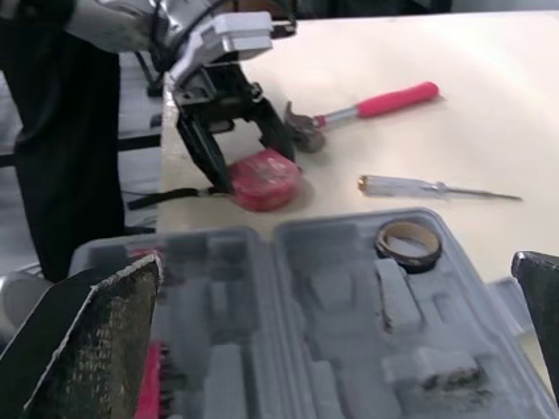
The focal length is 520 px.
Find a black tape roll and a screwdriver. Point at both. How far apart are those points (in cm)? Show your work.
Black tape roll: at (407, 231), depth ≈ 35.1 cm
Screwdriver: at (372, 185), depth ≈ 40.9 cm
Gap across the image ≈ 4.0 cm
Depth gap = 40.9 − 35.1 = 5.8 cm
Total distance = √(gap across the image² + depth gap²) = √(4.0² + 5.8²) = 7.0 cm
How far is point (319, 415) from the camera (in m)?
0.253
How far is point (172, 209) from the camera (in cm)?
40.3
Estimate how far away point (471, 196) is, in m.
0.408
